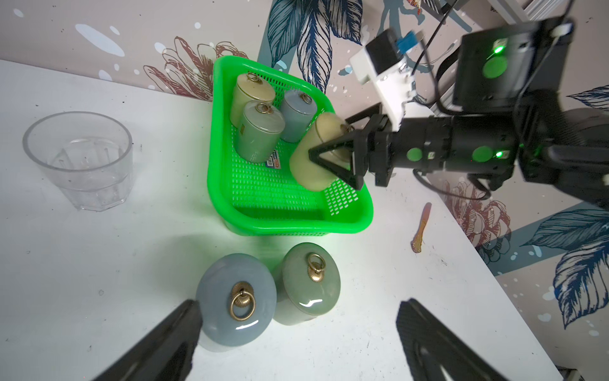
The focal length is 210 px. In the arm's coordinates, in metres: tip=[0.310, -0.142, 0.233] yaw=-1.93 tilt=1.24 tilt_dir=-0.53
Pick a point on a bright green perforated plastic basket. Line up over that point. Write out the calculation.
Bright green perforated plastic basket: at (263, 204)
Spot straight below the gripper: (234, 348)
Gap right in the image ≈ 0.026 m
Gap up in the image ≈ 0.210 m
Image right, in the arm's axes = (cos(yaw), sin(yaw)) = (cos(-1.93), sin(-1.93)) = (-0.352, -0.936)
Image up, in the arm's axes = (-sin(yaw), cos(yaw)) = (0.936, -0.352)
Move = gap right × image right + gap up × image up = 0.026 × (-0.352, -0.936) + 0.210 × (0.936, -0.352) = (0.187, -0.098) m
Target = tip + move = (0.310, -0.142) + (0.187, -0.098) = (0.497, -0.240) m
Length of the move = √(0.187² + (-0.098)²) = 0.211 m
Lined up to begin with (within 0.02 m)? 0.211 ≥ 0.02, so no
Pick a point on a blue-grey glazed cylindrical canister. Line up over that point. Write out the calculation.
Blue-grey glazed cylindrical canister: at (235, 290)
Spot straight below the gripper: (234, 348)
Gap right in the image ≈ -0.010 m
Gap up in the image ≈ 0.040 m
Image right, in the arm's axes = (cos(yaw), sin(yaw)) = (cos(-1.93), sin(-1.93)) = (-0.352, -0.936)
Image up, in the arm's axes = (-sin(yaw), cos(yaw)) = (0.936, -0.352)
Move = gap right × image right + gap up × image up = -0.010 × (-0.352, -0.936) + 0.040 × (0.936, -0.352) = (0.041, -0.005) m
Target = tip + move = (0.310, -0.142) + (0.041, -0.005) = (0.351, -0.147) m
Length of the move = √(0.041² + (-0.005)²) = 0.041 m
Lined up to begin with (within 0.02 m)? 0.041 ≥ 0.02, so no
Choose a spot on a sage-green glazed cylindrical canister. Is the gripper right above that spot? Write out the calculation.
Sage-green glazed cylindrical canister: at (263, 123)
Spot straight below the gripper: (234, 348)
Gap right in the image ≈ -0.013 m, after correcting for the viewing angle (in raw pixels, the point is right of the landing spot)
Gap up in the image ≈ 0.297 m
Image right, in the arm's axes = (cos(yaw), sin(yaw)) = (cos(-1.93), sin(-1.93)) = (-0.352, -0.936)
Image up, in the arm's axes = (-sin(yaw), cos(yaw)) = (0.936, -0.352)
Move = gap right × image right + gap up × image up = -0.013 × (-0.352, -0.936) + 0.297 × (0.936, -0.352) = (0.283, -0.092) m
Target = tip + move = (0.310, -0.142) + (0.283, -0.092) = (0.593, -0.234) m
Length of the move = √(0.283² + (-0.092)²) = 0.298 m
Lined up (within 0.02 m)? 0.298 ≥ 0.02, so no
